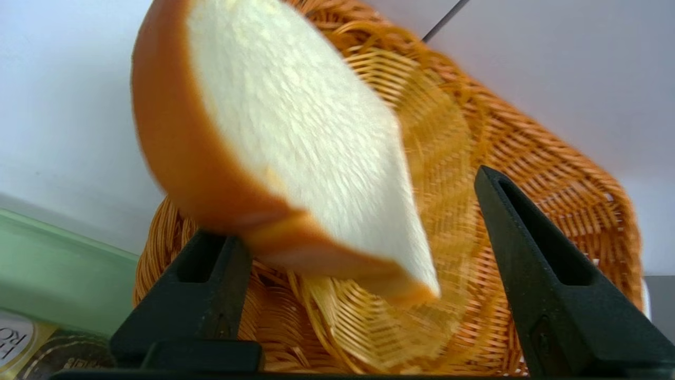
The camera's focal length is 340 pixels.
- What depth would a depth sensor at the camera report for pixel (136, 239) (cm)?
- about 19.1 centimetres
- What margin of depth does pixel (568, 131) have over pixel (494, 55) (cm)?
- about 3.9 centimetres
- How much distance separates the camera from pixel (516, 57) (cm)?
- about 20.1 centimetres
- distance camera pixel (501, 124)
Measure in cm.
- about 23.5 centimetres
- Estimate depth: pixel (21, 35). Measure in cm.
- about 19.8 centimetres
